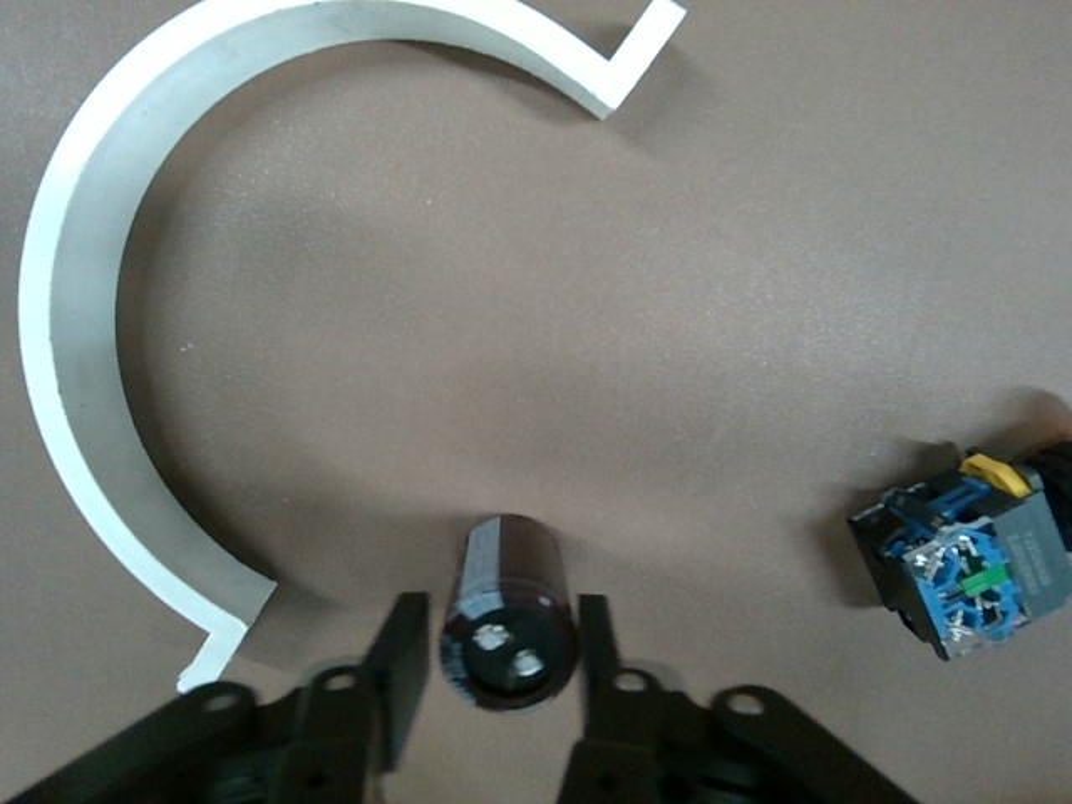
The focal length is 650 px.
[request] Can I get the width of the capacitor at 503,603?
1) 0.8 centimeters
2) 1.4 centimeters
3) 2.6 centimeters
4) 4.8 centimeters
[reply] 3
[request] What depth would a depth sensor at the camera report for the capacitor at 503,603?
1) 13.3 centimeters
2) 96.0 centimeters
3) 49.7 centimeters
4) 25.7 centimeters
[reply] 1
